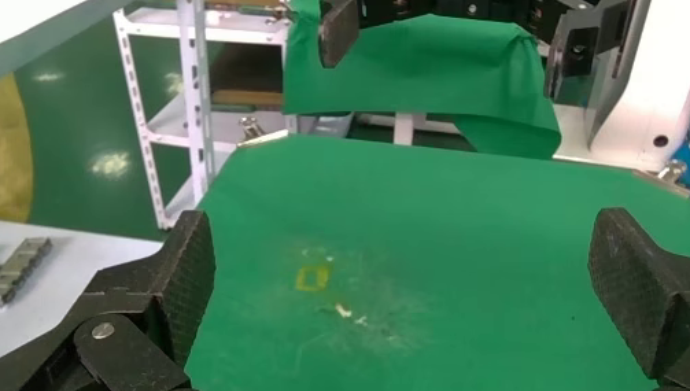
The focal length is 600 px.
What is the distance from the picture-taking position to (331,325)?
53.8 cm

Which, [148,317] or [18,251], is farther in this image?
[18,251]

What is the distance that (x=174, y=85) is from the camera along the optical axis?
265.8cm

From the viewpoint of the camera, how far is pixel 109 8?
0.463 m

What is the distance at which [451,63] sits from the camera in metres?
1.294

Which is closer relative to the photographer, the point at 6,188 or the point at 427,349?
the point at 427,349

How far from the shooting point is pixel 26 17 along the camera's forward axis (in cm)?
41.7

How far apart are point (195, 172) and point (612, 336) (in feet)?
1.613

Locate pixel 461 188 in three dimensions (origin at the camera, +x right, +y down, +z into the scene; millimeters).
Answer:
(144, -9, 732)

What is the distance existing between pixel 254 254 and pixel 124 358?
0.517 metres

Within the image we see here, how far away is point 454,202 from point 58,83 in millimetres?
2427

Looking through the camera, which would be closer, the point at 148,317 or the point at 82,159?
the point at 148,317

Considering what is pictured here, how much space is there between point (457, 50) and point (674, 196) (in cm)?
64.2

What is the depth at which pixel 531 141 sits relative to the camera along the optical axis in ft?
4.428

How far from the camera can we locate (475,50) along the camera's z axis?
1.270 m

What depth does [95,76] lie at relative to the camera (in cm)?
270.3

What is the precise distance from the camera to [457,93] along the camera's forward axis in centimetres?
133.2

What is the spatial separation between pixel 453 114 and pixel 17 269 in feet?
3.142

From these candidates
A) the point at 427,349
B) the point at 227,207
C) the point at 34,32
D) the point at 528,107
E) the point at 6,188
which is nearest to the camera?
the point at 34,32

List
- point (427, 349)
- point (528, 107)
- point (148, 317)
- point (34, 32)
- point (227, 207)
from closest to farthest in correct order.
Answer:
point (148, 317) < point (34, 32) < point (427, 349) < point (227, 207) < point (528, 107)

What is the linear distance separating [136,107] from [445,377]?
1377mm

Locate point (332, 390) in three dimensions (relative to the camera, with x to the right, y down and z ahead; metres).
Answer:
(-0.010, 0.157, 0.481)

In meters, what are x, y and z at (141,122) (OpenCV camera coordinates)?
(-0.556, -0.200, 1.647)
